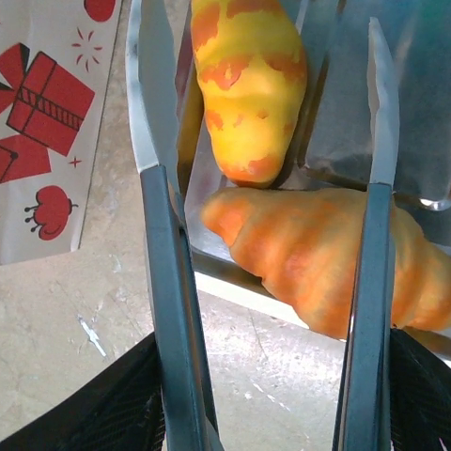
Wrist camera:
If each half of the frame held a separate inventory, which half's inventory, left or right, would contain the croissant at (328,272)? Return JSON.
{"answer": "right"}
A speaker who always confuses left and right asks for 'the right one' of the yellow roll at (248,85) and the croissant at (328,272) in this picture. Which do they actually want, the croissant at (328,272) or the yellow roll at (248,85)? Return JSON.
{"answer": "the yellow roll"}
